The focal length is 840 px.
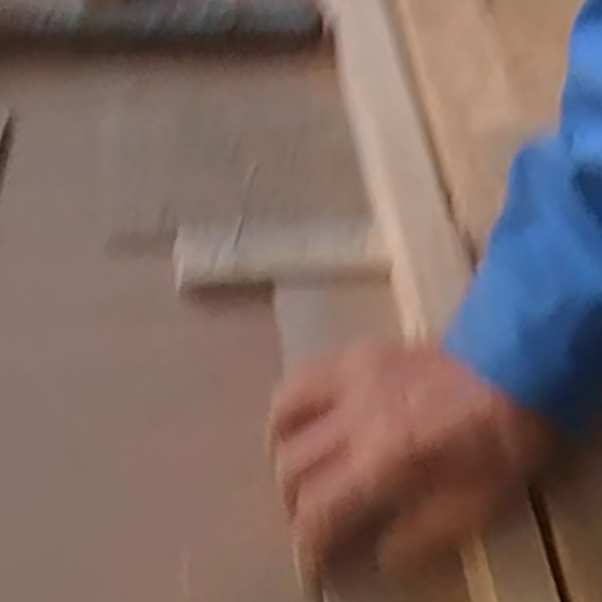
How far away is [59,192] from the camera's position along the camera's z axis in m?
0.508

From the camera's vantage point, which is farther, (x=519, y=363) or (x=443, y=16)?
(x=443, y=16)

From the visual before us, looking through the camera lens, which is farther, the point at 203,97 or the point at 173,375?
the point at 203,97

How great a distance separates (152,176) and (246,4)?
154mm

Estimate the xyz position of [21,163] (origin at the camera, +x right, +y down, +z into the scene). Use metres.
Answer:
(-0.173, -0.084, 0.504)

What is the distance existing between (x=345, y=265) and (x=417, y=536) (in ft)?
0.556

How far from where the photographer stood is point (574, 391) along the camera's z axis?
406 millimetres

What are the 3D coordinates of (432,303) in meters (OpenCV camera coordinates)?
(0.075, 0.001, 0.492)

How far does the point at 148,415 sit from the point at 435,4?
0.347m

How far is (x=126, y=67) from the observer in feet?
1.822

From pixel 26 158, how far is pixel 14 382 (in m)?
0.140

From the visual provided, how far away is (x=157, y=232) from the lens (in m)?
0.516

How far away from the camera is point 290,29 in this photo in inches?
23.24

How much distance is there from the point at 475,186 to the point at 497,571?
0.229m

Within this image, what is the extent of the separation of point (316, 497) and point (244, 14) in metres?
0.350

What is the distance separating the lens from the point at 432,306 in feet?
1.614

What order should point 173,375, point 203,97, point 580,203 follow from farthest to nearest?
1. point 203,97
2. point 173,375
3. point 580,203

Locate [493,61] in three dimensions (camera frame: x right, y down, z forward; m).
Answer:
(0.132, -0.165, 0.581)

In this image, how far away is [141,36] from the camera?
566 mm

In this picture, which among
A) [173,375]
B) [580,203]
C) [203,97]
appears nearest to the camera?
[580,203]

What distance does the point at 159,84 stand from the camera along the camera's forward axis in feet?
1.832

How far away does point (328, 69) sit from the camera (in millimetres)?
581
